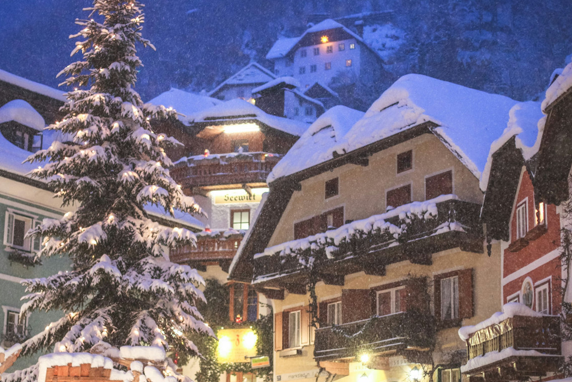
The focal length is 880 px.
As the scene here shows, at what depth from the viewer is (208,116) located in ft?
148

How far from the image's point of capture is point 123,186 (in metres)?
19.7

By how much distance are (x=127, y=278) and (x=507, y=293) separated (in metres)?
11.0

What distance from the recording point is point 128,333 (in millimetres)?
19252

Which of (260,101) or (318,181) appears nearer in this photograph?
(318,181)

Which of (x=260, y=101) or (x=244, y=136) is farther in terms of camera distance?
(x=260, y=101)

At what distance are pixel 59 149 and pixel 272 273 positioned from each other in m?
14.2

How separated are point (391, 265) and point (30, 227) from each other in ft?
41.4

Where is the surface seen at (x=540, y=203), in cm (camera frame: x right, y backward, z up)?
(626, -2181, -31)

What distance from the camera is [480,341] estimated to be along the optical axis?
21.3 metres

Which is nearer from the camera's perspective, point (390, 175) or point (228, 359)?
point (390, 175)

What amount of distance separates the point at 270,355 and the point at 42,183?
12388 mm

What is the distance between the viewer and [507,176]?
24.1 m

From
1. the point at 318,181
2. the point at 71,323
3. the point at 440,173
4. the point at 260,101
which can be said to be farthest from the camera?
the point at 260,101

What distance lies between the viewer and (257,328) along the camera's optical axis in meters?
37.8

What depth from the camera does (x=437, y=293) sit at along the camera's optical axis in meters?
28.0

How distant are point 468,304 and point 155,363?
13.4 metres

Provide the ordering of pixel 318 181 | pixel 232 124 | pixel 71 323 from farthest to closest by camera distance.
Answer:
pixel 232 124, pixel 318 181, pixel 71 323

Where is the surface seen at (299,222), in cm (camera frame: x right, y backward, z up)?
(51, -3396, -123)

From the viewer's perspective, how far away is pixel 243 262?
3471 centimetres

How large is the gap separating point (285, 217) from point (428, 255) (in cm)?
810

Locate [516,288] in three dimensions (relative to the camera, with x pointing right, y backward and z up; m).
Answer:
(6.12, -23.47, -2.60)

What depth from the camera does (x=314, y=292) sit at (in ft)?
106
